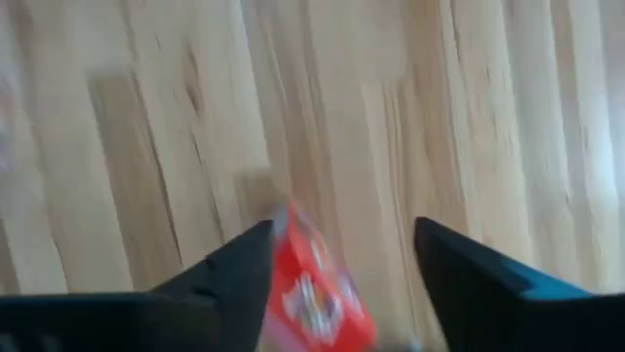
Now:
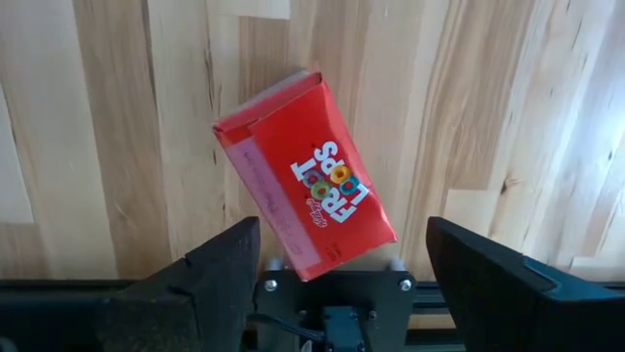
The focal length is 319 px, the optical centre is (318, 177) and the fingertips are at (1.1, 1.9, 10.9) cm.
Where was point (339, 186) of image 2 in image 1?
[321, 308]
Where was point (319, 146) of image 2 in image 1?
[298, 277]
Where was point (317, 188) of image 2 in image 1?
[307, 316]
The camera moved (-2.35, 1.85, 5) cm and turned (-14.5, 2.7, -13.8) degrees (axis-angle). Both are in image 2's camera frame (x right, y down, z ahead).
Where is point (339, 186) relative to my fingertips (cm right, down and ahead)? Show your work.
Match in image 1: (321, 308)
Lens distortion: small
Corrected for the turn = (321, 308) rotated by (14.5, -2.7, 13.8) degrees = (286, 217)
Shift in x = 286 - 339 = -53 px
Pixels from centre = 286 - 318 = -32 px
Depth = (focal length * move right - pixels from centre * move ahead) / shift = (319 * (-2.35) - (-32) * 5) / (-53) = (-749.65 - (-160)) / (-53) = -589.65 / (-53) = 11.1 cm
Right of the camera = (x - centre x) * depth / focal length = (339 - 318) * 11.1 / 319 = 0.7 cm
Down from the camera = (y - centre y) * depth / focal length = (186 - 177) * 11.1 / 319 = 0.3 cm
From the fingertips = (right, down, depth) - fingertips = (0.7, 0.3, 11.1) - (1.1, 1.9, 10.9) = (-0.4, -1.6, 0.2) cm
Between the fingers? maybe
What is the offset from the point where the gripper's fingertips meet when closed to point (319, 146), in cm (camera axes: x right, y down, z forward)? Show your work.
Match in image 1: (298, 277)
Lens distortion: small
Corrected for the turn = (298, 277) rotated by (14.5, -2.7, 13.8) degrees = (271, 185)
Shift in x = 271 - 319 = -48 px
Pixels from centre = 271 - 318 = -47 px
Depth = (focal length * move right - pixels from centre * move ahead) / shift = (319 * (-2.35) - (-47) * 5) / (-48) = (-749.65 - (-235)) / (-48) = -514.65 / (-48) = 10.7 cm
Right of the camera = (x - centre x) * depth / focal length = (319 - 318) * 10.7 / 319 = 0.0 cm
Down from the camera = (y - centre y) * depth / focal length = (146 - 177) * 10.7 / 319 = -1.0 cm
From the fingertips = (right, down, depth) - fingertips = (0.0, -1.0, 10.7) - (1.1, 1.9, 10.9) = (-1.1, -2.9, -0.2) cm
Between the fingers? no
